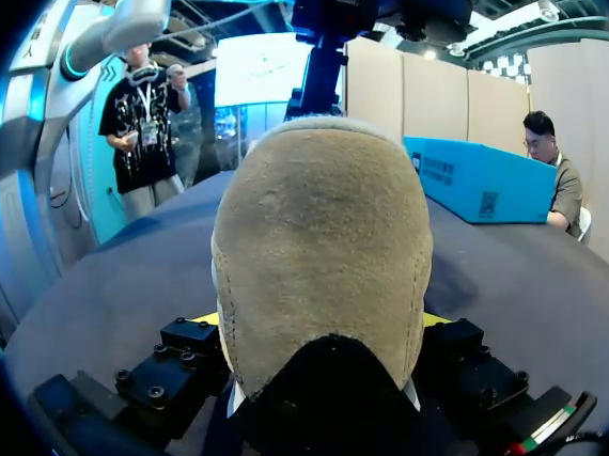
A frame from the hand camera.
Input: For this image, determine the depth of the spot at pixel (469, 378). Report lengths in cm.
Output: about 4.3 centimetres
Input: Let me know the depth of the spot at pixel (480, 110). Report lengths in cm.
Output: about 166.9 centimetres
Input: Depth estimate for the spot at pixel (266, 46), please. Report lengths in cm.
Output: about 137.8 centimetres
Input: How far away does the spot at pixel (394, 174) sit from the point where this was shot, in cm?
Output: about 5.9 centimetres
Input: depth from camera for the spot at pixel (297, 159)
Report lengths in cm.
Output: about 5.9 centimetres
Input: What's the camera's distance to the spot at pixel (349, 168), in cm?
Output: about 5.7 centimetres
